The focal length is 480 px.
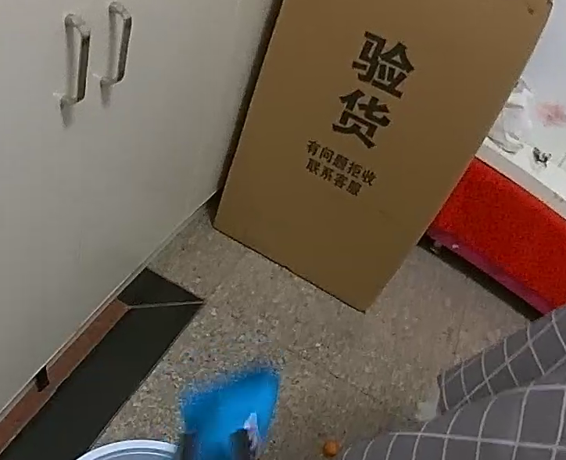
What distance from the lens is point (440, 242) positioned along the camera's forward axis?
138.0 cm

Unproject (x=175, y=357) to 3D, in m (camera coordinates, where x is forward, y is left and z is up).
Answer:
(0.881, 0.204, -0.241)

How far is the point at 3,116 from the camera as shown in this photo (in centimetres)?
38.3

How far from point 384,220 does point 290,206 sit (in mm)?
209

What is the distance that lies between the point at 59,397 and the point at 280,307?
51.7 cm

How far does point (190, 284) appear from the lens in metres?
1.03

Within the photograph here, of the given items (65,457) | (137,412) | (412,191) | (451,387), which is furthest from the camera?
(412,191)

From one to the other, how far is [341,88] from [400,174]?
203 mm

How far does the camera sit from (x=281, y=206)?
3.547ft

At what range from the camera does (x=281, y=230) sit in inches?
43.77

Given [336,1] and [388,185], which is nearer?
[336,1]

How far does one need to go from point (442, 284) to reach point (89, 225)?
3.344 feet

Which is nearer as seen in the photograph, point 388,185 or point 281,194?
point 388,185

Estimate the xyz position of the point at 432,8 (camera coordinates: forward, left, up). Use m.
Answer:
(0.746, -0.266, 0.388)

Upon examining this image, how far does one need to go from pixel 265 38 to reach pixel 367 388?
751 millimetres

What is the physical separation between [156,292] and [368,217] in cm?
47.4

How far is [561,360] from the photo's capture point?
1.202ft

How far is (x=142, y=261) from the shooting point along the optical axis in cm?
91.6

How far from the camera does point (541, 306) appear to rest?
4.382ft

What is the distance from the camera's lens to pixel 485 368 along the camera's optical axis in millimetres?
461

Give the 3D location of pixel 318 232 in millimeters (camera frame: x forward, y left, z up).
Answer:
(1080, -79, -5)

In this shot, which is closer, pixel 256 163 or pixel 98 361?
pixel 98 361

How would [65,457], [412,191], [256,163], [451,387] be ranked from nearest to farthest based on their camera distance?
[451,387] < [65,457] < [412,191] < [256,163]
